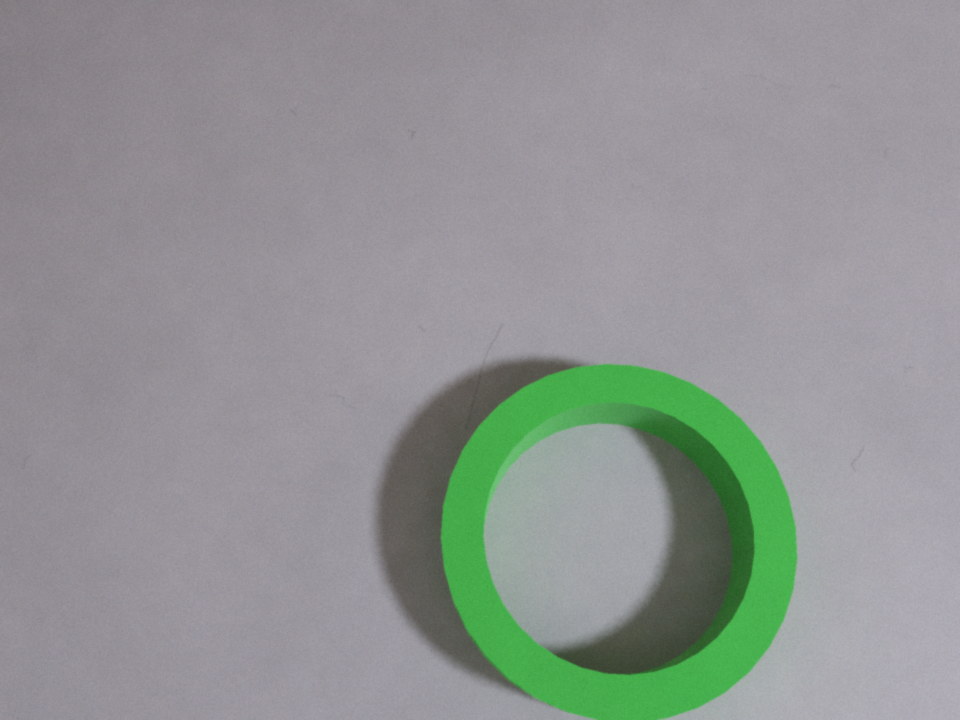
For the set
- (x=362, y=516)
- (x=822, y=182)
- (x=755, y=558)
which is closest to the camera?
(x=755, y=558)

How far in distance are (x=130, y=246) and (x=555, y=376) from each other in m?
0.15

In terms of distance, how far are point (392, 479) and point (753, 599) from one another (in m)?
0.11

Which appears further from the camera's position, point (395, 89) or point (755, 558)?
point (395, 89)

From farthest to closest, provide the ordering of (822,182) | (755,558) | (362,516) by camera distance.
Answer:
(822,182) > (362,516) > (755,558)

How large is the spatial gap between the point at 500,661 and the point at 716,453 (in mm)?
86

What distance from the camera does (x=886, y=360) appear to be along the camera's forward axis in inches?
12.03

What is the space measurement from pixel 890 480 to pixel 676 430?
0.235 ft

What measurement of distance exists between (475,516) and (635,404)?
0.06 m

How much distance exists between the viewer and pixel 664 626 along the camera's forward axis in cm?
27.8

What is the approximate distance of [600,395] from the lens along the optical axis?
0.28 m

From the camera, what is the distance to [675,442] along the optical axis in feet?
0.96

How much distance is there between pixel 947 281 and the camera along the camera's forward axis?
31.5cm

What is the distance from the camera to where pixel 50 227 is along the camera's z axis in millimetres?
320

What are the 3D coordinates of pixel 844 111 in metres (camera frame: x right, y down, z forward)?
(0.131, -0.089, 0.336)

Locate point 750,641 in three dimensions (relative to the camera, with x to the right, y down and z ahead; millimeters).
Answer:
(73, 76, 254)

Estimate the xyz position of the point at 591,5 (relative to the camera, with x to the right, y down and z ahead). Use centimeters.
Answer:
(4.2, -13.3, 35.1)

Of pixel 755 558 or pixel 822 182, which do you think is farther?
pixel 822 182

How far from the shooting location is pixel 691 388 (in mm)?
277

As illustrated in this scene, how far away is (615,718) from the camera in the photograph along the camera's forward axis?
9.74 inches

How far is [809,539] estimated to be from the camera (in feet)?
0.94

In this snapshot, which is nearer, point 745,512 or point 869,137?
point 745,512

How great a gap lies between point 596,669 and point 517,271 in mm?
129
